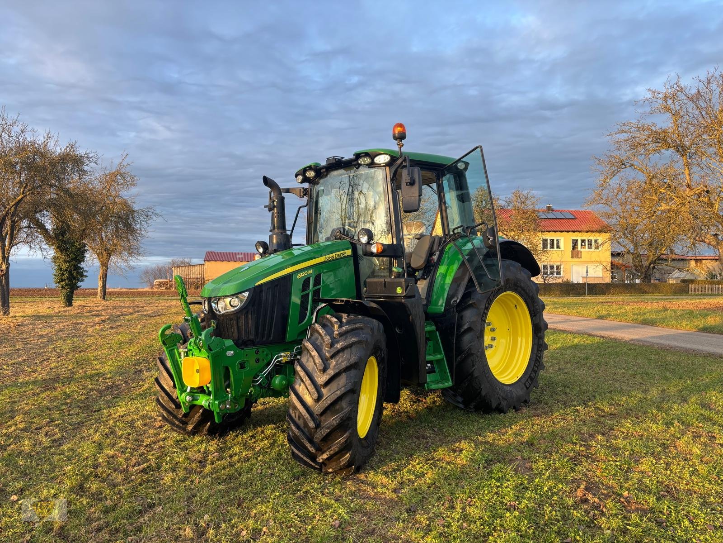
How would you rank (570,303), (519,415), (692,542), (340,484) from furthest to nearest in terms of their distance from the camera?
(570,303), (519,415), (340,484), (692,542)

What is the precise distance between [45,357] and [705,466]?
9.89 m

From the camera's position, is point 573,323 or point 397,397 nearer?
point 397,397

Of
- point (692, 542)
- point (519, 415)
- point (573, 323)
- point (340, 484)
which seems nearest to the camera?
point (692, 542)

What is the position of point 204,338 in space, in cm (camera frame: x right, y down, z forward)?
(-111, 47, 346)

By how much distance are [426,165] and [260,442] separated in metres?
3.11

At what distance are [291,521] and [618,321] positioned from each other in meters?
14.4

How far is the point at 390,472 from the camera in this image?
3.62 meters

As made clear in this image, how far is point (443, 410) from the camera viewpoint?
16.9 feet

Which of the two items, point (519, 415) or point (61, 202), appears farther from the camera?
point (61, 202)

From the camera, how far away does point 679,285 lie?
36688 mm

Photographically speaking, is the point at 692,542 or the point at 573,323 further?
the point at 573,323

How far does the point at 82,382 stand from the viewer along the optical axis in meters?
6.92

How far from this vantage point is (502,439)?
14.0 ft

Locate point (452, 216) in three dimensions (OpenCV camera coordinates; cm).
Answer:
(98, -60, 529)

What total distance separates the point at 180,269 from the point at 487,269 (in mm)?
42240

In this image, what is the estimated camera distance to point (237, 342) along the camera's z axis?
3.76 m

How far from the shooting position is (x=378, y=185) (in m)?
4.61

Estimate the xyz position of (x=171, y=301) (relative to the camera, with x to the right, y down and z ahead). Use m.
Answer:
(-10.30, 1.62, 26.47)

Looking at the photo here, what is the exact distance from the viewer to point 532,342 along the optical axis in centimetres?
564

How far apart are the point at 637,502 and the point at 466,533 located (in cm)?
125

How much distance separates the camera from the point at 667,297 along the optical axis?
29250mm

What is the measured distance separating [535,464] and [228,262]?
4646cm
